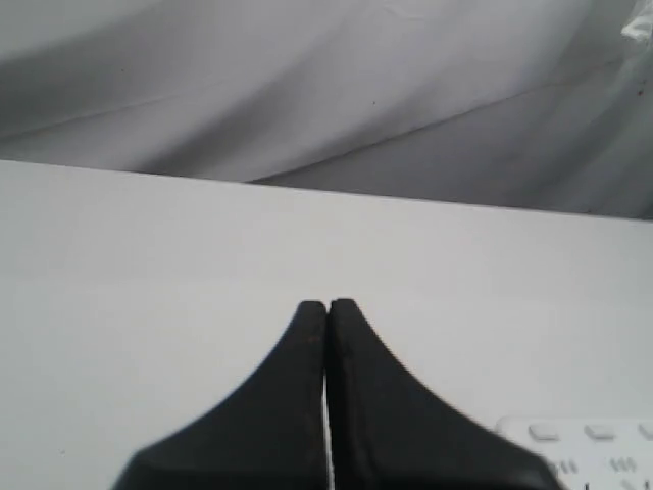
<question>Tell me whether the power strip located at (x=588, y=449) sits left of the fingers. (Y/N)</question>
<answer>N</answer>
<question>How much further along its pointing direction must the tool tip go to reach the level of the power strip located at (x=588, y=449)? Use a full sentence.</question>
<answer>The approach-axis offset between the TCP and the power strip located at (x=588, y=449) is 14.3 centimeters.</answer>
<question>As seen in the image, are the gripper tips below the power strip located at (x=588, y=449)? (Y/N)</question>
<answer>N.</answer>
